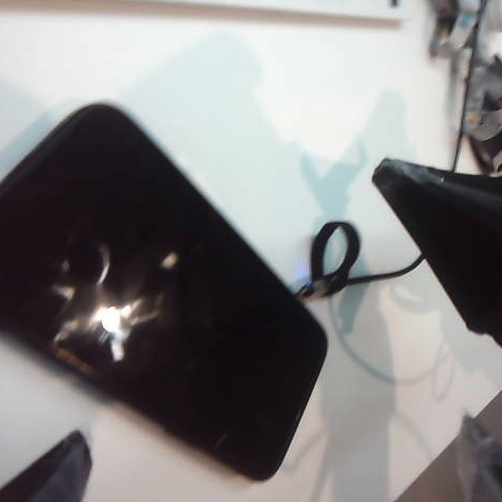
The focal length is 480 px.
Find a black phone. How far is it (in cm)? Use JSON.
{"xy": [105, 263], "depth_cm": 16.0}
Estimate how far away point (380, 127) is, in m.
0.328
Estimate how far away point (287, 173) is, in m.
0.249
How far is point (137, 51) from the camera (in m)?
0.181
